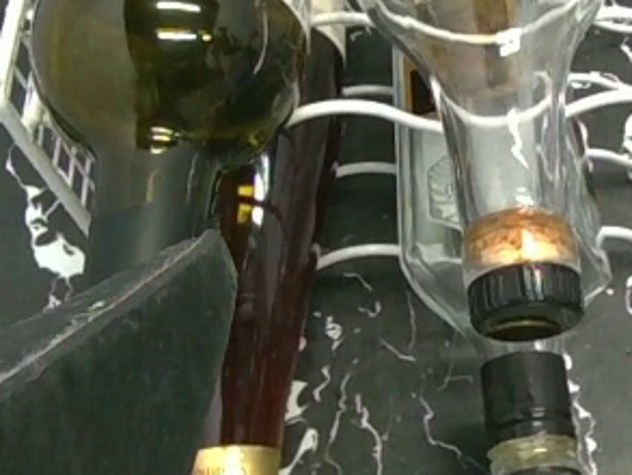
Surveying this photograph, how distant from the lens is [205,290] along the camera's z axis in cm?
14.7

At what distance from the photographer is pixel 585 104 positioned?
40.4cm

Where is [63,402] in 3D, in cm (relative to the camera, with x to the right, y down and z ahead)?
(-2.5, 1.7, 10.6)

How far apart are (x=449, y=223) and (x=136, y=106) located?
0.378 ft

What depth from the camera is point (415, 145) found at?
341 mm

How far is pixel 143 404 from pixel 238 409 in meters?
0.204

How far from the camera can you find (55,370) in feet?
0.343

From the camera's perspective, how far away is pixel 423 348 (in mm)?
378

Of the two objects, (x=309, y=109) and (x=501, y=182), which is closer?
(x=501, y=182)

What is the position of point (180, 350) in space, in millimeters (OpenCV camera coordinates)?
(-18, 15, 137)

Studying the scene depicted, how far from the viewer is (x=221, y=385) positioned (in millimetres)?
330

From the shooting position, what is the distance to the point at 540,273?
0.222m

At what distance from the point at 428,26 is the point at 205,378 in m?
0.144

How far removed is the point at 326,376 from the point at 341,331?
0.019 metres

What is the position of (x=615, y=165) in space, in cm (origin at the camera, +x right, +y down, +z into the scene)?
(13.4, -3.2, 40.3)

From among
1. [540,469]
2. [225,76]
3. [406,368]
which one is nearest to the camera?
[225,76]

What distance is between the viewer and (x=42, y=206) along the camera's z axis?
1.424ft

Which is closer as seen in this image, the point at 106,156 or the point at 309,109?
the point at 106,156

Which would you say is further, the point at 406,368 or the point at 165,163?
the point at 406,368

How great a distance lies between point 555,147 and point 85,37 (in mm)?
127

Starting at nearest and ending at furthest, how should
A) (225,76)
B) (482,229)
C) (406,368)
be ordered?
1. (482,229)
2. (225,76)
3. (406,368)

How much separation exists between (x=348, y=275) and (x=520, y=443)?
0.414 ft

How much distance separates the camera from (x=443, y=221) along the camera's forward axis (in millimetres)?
319
